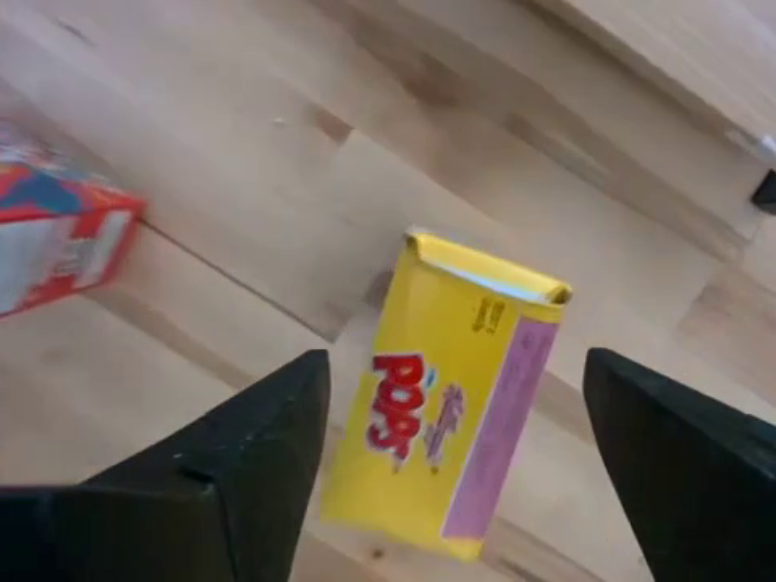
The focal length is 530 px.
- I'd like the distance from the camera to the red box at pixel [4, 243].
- 0.155 m
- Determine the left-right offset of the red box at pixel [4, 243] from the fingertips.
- left by 0.136 m
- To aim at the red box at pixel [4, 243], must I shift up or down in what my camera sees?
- up
